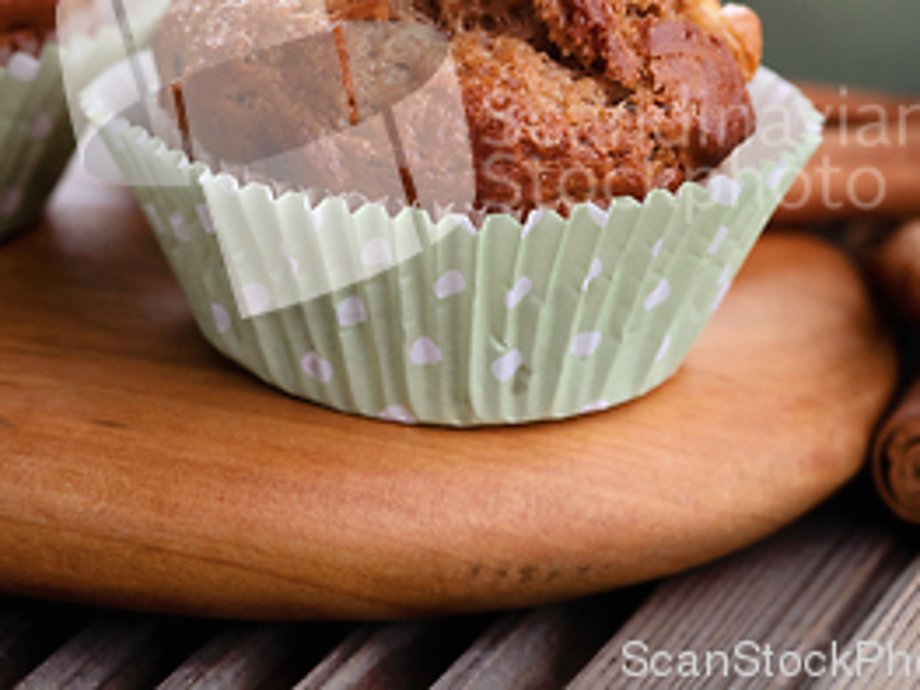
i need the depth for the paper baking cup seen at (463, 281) 26.7 cm
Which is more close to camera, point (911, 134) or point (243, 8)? point (243, 8)
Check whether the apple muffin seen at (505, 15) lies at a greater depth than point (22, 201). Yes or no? no
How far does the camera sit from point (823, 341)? 29.5 cm
